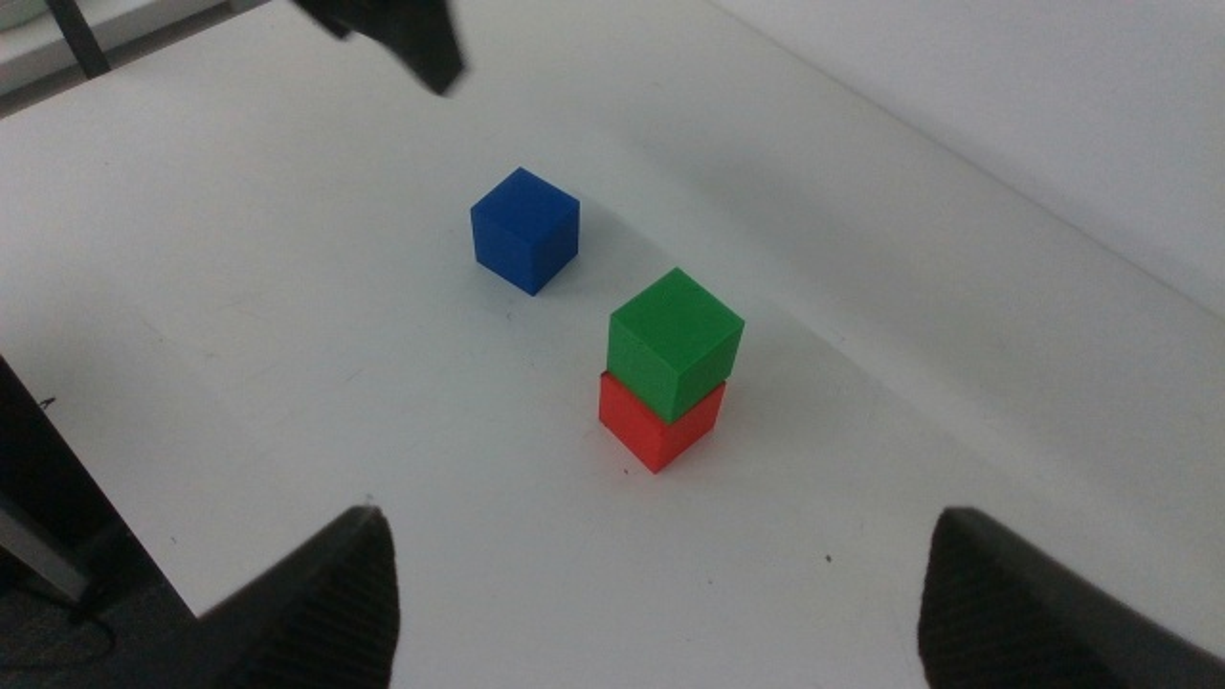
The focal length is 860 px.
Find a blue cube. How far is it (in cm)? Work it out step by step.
Pixel: (525, 217)
Edges: (481, 201), (570, 257)
Size in pixels = sqrt((570 - 481)^2 + (257 - 201)^2) = 105 px
Physical size: about 7.0 cm
Distance from the camera = focal length * physical size / size in pixels = 860 * 7.0 / 105 = 57.3 cm
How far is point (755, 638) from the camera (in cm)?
45.8
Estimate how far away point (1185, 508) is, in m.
0.517
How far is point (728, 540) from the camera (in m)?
0.487
